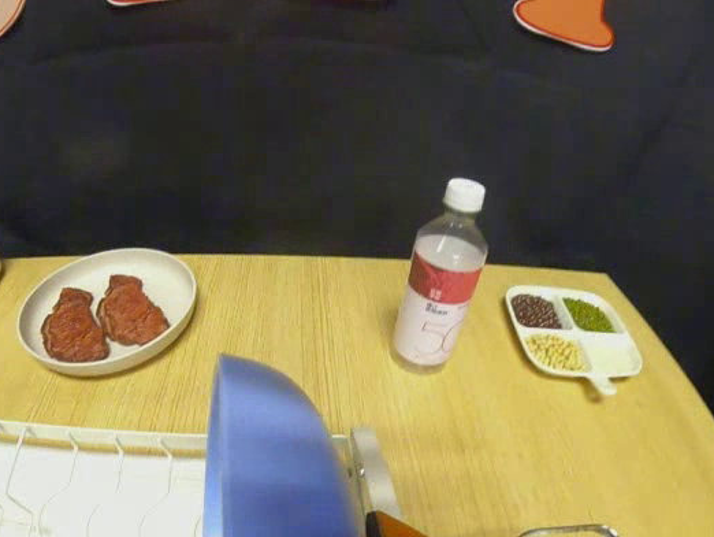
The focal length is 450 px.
### Judging by the image, how wide do you think the bottle is? Round it. Don't use digits.
Five centimetres

